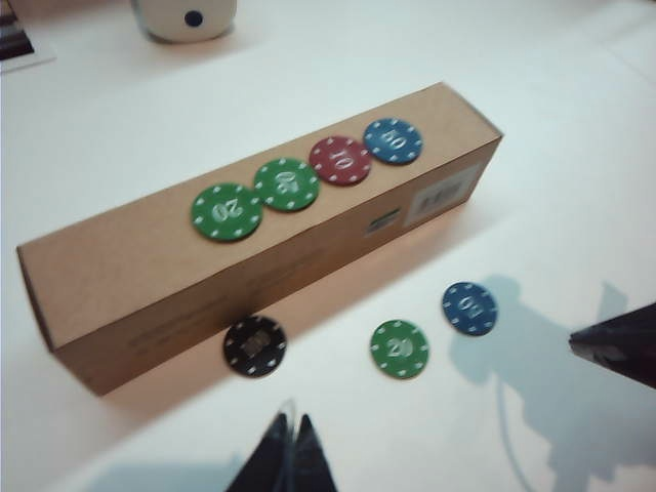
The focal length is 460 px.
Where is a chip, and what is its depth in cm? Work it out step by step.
Location: (400, 345)
Endpoints: (370, 349), (427, 349)
Size in pixels = 427 - 370 = 57 px
Physical size ≈ 3.7 cm
Depth = focal length * physical size / size in pixels = 460 * 3.7 / 57 = 29.9 cm
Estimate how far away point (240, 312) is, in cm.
28.5
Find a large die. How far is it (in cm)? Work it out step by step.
Location: (178, 21)
Endpoints: (141, 21), (231, 21)
Size in pixels = 231 - 141 = 90 px
Physical size ≈ 7.6 cm
Depth = focal length * physical size / size in pixels = 460 * 7.6 / 90 = 38.8 cm
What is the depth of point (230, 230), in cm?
24.8
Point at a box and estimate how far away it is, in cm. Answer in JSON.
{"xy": [128, 287], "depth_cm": 22.7}
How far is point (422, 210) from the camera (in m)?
0.332
